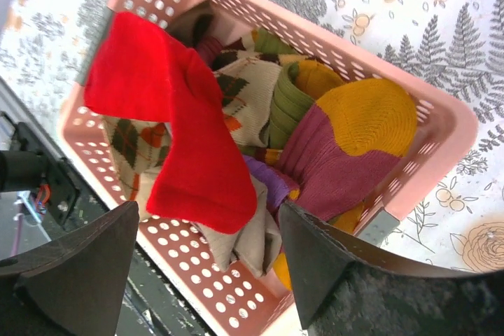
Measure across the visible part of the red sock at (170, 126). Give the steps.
Physical size ≈ 17.4 cm
Edge pixels: (112, 26), (233, 232)
Apparent size = √((233 - 112)² + (232 - 26)²) = 239 px
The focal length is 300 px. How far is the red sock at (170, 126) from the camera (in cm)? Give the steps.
Distance = focal length · physical size / apparent size = 300 · 17.4 / 239 = 21.8 cm
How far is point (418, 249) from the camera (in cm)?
22.7
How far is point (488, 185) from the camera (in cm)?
20.6
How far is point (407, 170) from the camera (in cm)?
18.1
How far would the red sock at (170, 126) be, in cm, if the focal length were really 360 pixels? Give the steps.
Distance = focal length · physical size / apparent size = 360 · 17.4 / 239 = 26.2 cm
